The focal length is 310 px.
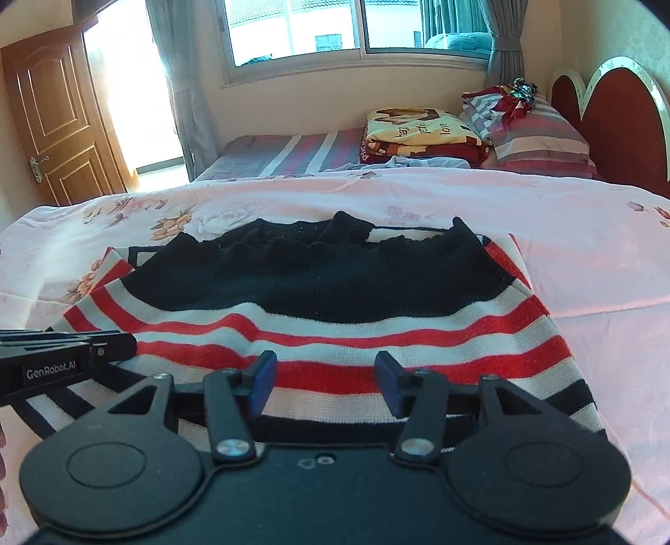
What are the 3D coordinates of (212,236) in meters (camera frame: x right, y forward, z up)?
(-0.139, 0.353, 0.060)

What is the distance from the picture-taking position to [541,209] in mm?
324

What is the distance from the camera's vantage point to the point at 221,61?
1.483 m

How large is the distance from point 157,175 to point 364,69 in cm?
220.0

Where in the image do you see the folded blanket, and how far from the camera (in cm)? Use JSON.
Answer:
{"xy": [418, 130], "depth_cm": 112.4}

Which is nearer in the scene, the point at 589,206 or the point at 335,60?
the point at 589,206

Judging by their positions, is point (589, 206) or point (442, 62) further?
point (442, 62)

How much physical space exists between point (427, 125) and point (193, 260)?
1.224 meters

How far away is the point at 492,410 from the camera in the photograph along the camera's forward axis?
0.230 ft

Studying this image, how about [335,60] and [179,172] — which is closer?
[335,60]

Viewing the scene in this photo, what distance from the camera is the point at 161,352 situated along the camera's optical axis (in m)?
0.203

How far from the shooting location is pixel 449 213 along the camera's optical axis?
0.332 meters

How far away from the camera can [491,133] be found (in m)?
1.024

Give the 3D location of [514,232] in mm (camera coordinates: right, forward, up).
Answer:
(201, 293, 58)

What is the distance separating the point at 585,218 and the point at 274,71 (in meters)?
1.822

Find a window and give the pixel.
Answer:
(356, 25)

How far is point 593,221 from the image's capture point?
11.58 inches

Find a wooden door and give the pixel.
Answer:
(58,125)

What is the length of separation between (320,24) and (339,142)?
0.897 metres

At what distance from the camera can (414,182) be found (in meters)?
0.388
